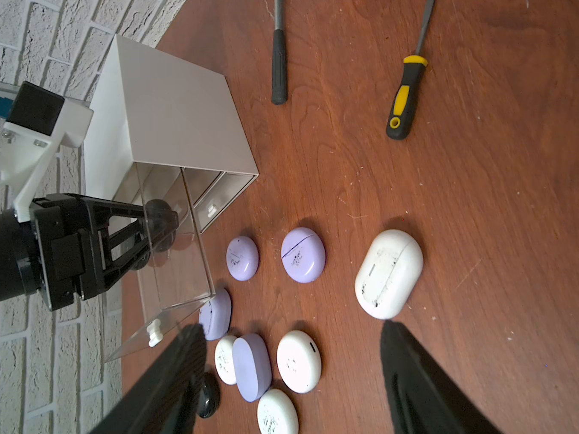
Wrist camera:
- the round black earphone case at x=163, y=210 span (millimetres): 48
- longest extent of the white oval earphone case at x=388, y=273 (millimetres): 65
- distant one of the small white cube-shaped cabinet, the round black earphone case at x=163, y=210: small white cube-shaped cabinet
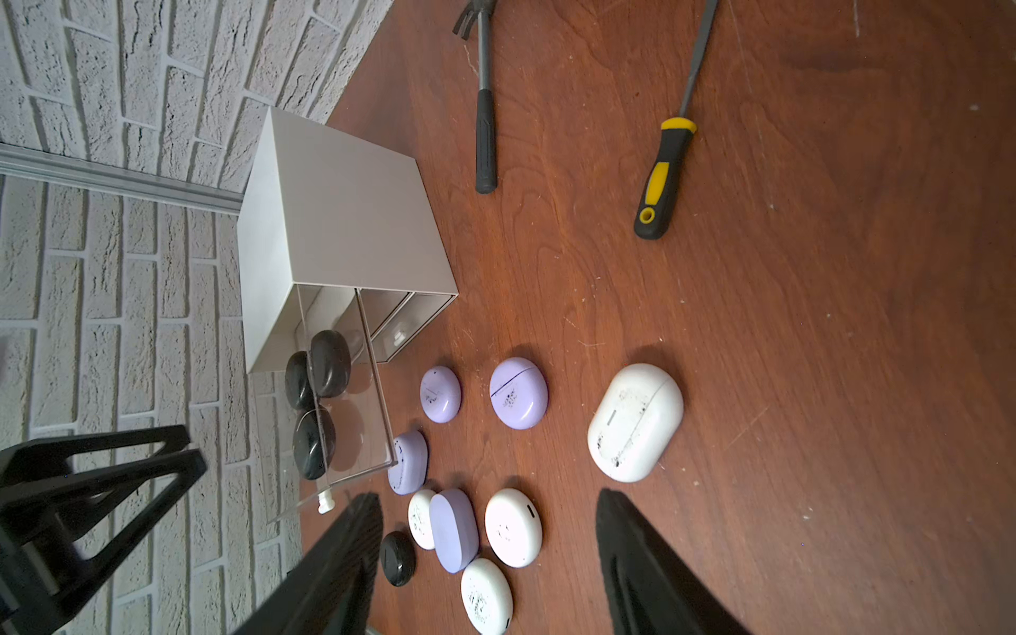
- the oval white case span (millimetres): 64
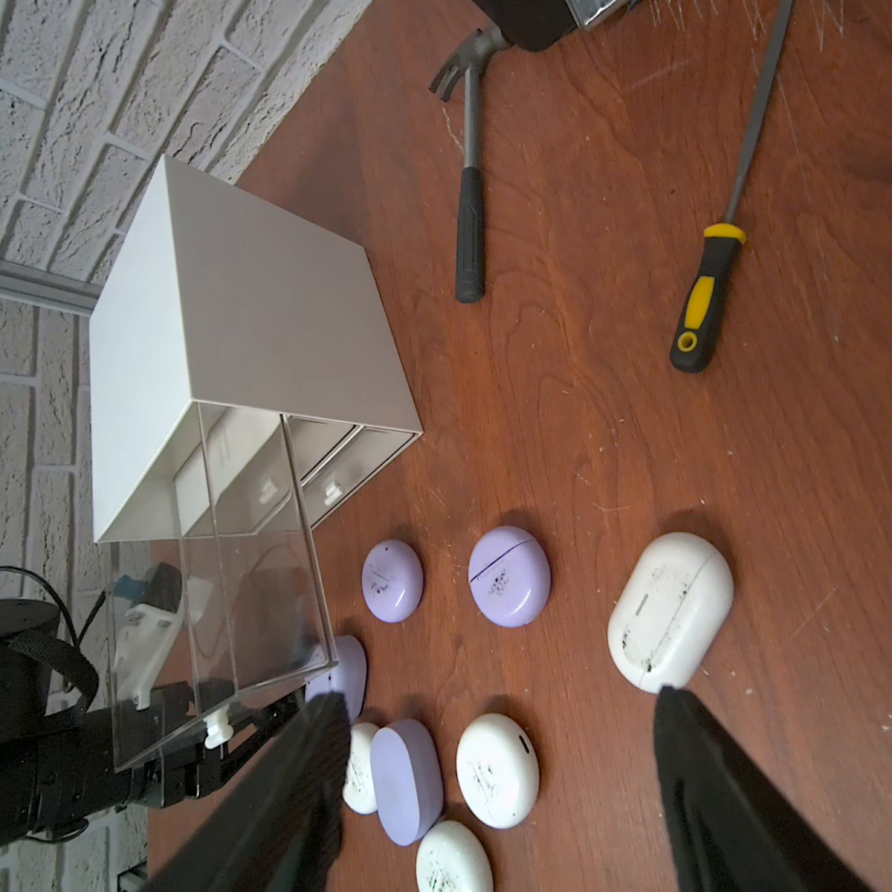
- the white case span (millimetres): 65
